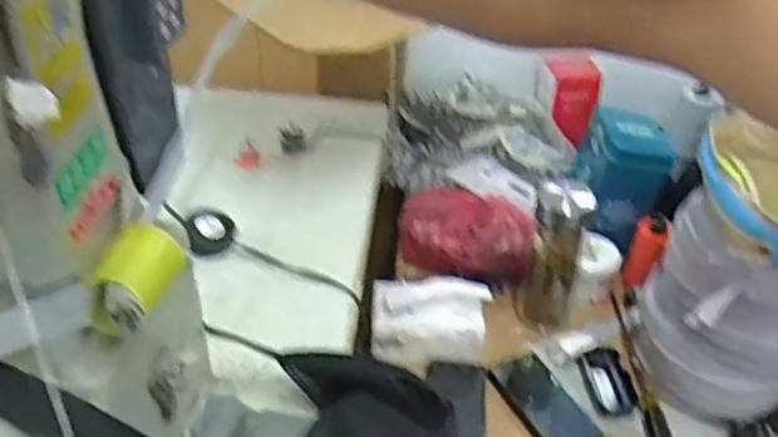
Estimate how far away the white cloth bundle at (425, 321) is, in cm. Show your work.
Opposite edges: (371, 321), (484, 321)
Real span ≈ 14.6 cm
Span in the image = 484 - 371 = 113 px
Focal length ≈ 770 px
Distance from the camera = focal length * real span / span in the image = 770 * 14.6 / 113 = 99.5 cm
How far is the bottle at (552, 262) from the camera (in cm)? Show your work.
Opposite edges: (570, 179), (534, 325)
Real span ≈ 20.7 cm
Span in the image = sqrt((570 - 534)^2 + (325 - 179)^2) = 150 px
Distance from the camera = focal length * real span / span in the image = 770 * 20.7 / 150 = 106.3 cm
